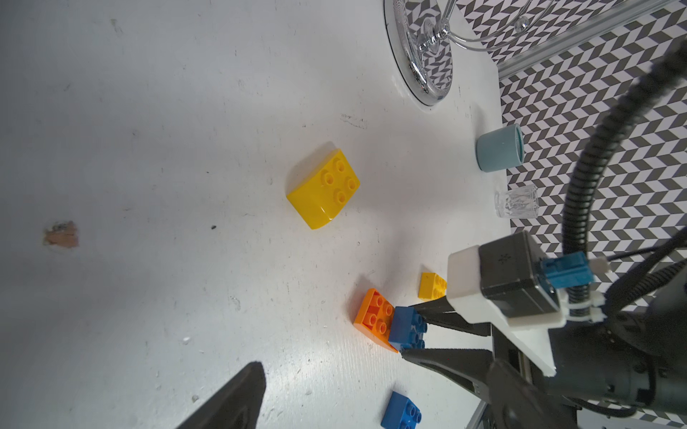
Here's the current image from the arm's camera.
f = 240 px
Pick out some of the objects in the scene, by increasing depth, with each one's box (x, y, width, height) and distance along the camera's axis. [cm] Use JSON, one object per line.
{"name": "yellow toy block", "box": [287, 149, 73, 81], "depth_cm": 18.3}
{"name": "orange toy block", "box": [354, 288, 44, 65], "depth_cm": 21.6}
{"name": "yellow toy block", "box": [418, 272, 29, 29], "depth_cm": 29.8}
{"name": "light blue cup", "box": [476, 124, 48, 48], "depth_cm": 45.7}
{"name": "clear glass", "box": [494, 184, 45, 34], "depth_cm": 53.9}

